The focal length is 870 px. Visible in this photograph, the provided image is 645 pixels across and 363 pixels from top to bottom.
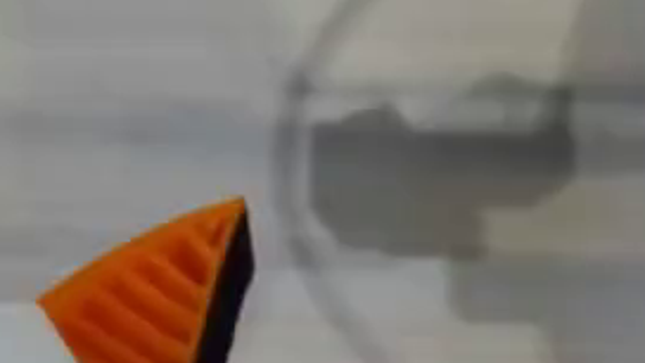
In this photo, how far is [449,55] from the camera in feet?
1.00

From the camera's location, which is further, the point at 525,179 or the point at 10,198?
the point at 10,198

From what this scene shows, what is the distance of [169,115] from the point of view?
330mm

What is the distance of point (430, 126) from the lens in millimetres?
313

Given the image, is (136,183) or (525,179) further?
(136,183)

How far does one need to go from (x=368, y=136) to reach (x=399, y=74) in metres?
0.03

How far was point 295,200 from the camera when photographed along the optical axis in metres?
0.33

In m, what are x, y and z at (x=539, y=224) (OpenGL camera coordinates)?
(0.081, -0.016, -0.315)

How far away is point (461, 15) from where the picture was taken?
0.989ft

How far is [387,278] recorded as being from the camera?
0.33m

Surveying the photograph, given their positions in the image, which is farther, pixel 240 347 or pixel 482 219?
pixel 240 347

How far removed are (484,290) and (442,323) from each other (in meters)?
0.02

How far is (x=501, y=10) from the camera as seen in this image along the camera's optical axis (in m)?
0.30

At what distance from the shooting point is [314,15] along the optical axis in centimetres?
31.1

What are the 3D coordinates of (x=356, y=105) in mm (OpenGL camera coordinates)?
(13, 28, -316)

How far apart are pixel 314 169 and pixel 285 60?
0.136 ft

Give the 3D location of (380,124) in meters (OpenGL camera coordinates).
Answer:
(0.022, 0.021, -0.316)

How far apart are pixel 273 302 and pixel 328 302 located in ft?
0.07

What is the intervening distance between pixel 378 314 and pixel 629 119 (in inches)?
4.74

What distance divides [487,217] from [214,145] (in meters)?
0.10

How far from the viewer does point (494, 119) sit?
1.011ft
